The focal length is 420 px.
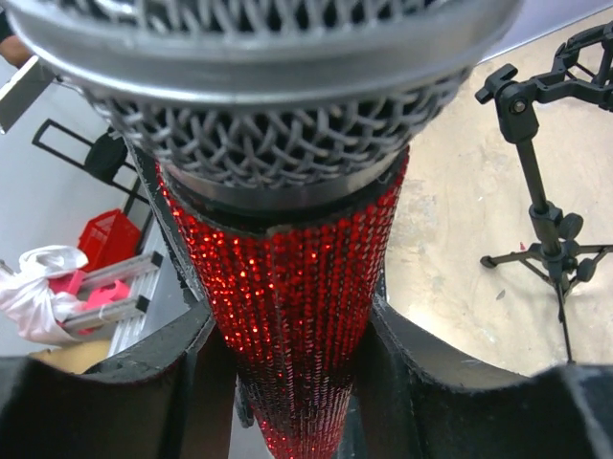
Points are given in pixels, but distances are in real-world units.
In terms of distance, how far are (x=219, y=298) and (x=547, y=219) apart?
32.2 cm

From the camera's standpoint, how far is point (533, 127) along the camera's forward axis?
26.2cm

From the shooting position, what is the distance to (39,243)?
2388 mm

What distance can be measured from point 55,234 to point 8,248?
0.309 meters

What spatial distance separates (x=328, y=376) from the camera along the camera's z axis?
4.22 inches

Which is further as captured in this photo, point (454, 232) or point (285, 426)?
point (454, 232)

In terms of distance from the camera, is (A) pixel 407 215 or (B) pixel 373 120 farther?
(A) pixel 407 215

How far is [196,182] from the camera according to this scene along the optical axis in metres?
0.062

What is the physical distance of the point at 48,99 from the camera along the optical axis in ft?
8.479

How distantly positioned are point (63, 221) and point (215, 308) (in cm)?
290.5

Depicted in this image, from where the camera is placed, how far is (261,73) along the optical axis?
0.043 metres

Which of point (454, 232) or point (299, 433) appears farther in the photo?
point (454, 232)

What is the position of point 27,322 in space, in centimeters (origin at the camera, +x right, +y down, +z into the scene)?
(-64.3, 21.5, 93.6)

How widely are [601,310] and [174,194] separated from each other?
48.2cm

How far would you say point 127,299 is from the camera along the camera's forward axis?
2.751 feet

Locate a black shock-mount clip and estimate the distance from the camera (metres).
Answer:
(549, 215), 0.329 metres

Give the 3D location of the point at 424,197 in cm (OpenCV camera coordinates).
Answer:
(17.6, -4.8, 62.2)

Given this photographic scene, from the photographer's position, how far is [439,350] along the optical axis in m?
0.083
